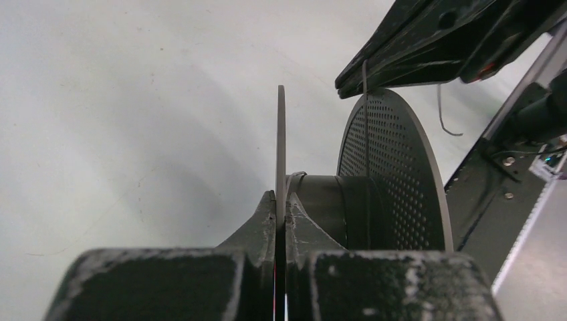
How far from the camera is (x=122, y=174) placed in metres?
0.371

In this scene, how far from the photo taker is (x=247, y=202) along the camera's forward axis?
0.382 m

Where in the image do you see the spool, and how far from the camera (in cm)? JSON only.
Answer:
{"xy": [394, 173], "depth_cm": 14.6}

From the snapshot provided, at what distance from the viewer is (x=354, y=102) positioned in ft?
1.493

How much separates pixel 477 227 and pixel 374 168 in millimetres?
340

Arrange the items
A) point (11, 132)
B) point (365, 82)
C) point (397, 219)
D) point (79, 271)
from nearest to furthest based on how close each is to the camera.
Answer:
point (79, 271)
point (397, 219)
point (365, 82)
point (11, 132)

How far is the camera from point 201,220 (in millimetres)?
367

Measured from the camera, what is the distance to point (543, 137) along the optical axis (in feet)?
1.425

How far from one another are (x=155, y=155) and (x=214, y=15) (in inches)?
10.09

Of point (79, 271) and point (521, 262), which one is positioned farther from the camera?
point (521, 262)

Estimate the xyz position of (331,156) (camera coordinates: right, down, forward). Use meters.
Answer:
(0.067, -0.007, 0.420)

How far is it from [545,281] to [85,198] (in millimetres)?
627

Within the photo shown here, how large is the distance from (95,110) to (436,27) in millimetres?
421

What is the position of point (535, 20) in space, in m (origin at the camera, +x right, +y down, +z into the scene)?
(0.127, -0.071, 0.145)

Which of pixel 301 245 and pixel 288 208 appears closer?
pixel 301 245

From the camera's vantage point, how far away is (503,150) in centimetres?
45.2

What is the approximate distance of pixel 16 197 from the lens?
34.5 cm

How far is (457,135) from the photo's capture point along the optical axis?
0.461 metres
